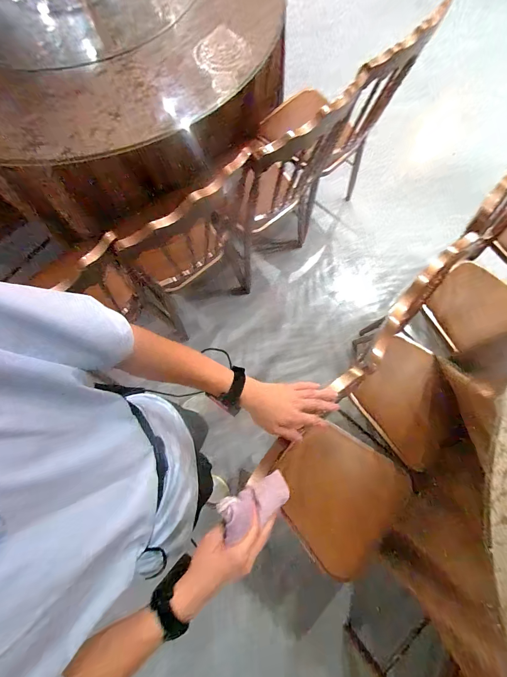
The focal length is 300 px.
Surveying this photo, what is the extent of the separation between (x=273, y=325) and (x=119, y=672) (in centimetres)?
130.5

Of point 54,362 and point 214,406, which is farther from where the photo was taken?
point 214,406

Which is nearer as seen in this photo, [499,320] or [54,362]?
[54,362]

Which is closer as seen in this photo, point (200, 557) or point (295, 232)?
point (200, 557)

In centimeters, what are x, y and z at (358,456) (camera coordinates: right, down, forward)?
(39.4, 44.2, 112.5)

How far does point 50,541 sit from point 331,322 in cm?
144.1

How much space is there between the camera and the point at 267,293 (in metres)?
1.570

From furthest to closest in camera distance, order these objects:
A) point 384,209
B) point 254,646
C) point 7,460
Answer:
point 384,209
point 254,646
point 7,460

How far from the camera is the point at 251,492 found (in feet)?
1.586

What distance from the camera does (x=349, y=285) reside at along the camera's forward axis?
1635 millimetres

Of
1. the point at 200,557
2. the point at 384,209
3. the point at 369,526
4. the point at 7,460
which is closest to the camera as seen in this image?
the point at 7,460

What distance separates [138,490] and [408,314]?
3.103ft

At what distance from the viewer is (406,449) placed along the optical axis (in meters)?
1.033

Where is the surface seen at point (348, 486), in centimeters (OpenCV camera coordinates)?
(35.2, 54.8, 111.0)

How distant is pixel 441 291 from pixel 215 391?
114.0 centimetres

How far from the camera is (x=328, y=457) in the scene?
118.3 centimetres

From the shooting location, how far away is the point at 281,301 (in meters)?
1.574

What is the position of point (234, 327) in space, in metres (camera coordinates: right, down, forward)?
(-0.097, -0.058, 1.516)

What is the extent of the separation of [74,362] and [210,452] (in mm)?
1169

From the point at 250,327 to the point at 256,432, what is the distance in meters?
0.513

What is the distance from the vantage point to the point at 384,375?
1150 mm

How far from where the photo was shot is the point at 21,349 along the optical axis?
0.836 ft

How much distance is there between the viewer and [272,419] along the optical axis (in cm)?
49.8
